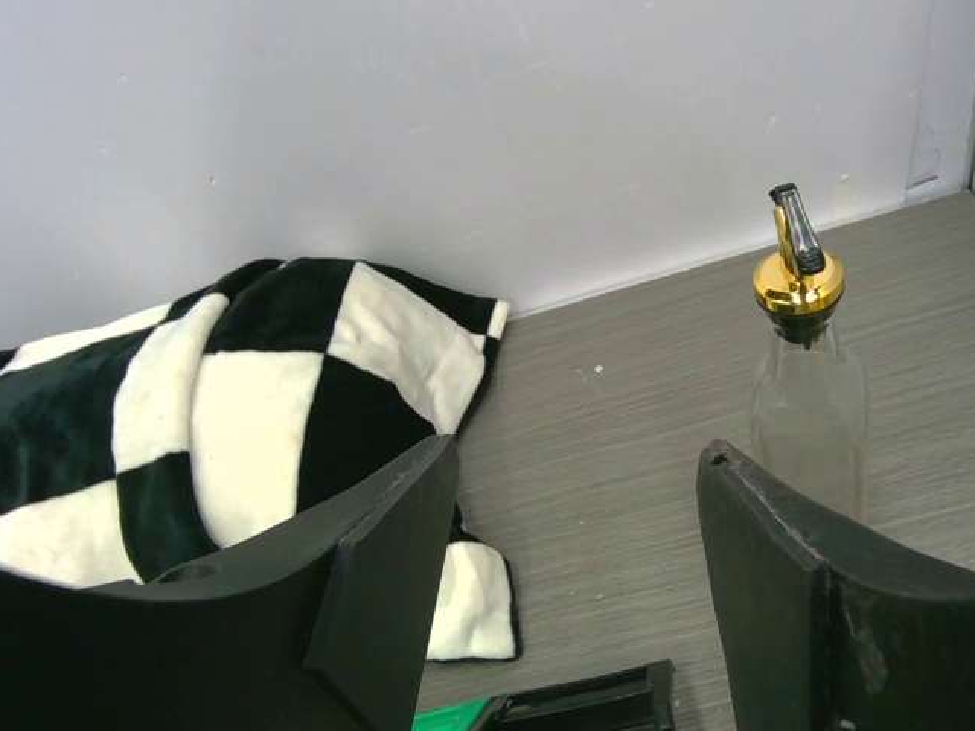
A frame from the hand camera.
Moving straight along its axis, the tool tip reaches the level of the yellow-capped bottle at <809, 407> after 95mm.
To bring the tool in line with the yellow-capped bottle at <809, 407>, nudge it right.
